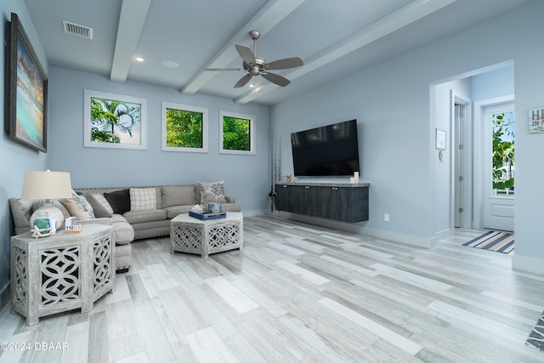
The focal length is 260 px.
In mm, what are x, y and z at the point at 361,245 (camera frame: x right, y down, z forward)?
(1328, 944, 3824)

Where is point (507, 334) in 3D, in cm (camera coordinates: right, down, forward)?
(153, 99, 168)

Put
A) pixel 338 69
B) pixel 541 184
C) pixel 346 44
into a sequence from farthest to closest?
1. pixel 338 69
2. pixel 346 44
3. pixel 541 184

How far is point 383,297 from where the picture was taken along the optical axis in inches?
85.9

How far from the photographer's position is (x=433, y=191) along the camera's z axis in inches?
149

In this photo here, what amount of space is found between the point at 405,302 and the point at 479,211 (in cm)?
404

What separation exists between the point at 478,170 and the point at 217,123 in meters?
5.46

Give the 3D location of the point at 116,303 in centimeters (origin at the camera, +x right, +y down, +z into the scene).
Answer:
(-126, 99, 208)

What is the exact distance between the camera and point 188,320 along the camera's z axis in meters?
1.84

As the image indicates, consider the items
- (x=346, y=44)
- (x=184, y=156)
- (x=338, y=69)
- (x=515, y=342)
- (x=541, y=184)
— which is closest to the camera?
(x=515, y=342)

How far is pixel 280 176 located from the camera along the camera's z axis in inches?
259

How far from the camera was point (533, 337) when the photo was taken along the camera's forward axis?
1.63 meters

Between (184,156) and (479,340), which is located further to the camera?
(184,156)

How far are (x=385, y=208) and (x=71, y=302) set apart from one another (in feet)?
13.5

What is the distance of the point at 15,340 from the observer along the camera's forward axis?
161cm

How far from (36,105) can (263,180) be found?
463 centimetres

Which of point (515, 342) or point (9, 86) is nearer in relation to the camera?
point (515, 342)

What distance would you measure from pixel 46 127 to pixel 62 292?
3.04 meters

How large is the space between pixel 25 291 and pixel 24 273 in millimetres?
122

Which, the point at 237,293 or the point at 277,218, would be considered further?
the point at 277,218

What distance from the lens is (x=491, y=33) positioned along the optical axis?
3061 mm

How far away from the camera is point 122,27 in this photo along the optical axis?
298cm

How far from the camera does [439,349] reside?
1.53 meters
